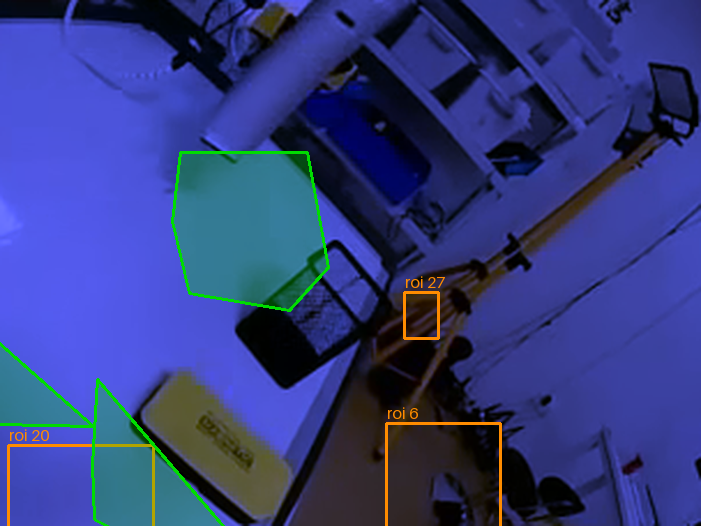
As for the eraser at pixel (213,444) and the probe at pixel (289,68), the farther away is the probe.
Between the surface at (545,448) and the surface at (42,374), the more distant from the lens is the surface at (545,448).
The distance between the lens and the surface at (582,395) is 2685 mm.
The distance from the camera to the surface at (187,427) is 273 mm.
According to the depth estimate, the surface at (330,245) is 410 mm from the camera.
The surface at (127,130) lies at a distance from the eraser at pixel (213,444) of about 361 mm.
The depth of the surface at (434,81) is 1829 mm.
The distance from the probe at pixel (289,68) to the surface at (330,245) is 150 mm.
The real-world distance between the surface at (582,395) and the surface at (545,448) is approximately 458 mm.
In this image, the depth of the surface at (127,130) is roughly 475 mm.
